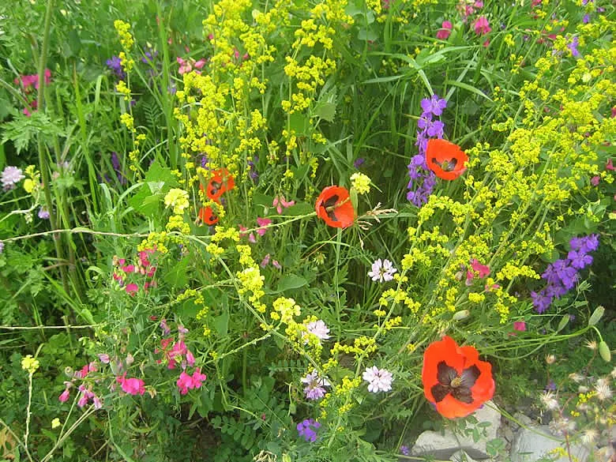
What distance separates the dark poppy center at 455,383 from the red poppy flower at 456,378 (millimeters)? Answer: 5 millimeters
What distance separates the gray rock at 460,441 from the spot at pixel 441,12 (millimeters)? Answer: 510 millimeters
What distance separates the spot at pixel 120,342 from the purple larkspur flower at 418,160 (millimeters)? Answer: 365 millimeters
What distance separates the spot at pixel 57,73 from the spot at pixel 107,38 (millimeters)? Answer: 75 millimeters
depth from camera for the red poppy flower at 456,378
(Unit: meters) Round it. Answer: 0.86 meters
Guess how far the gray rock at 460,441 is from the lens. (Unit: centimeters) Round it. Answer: 96 centimeters
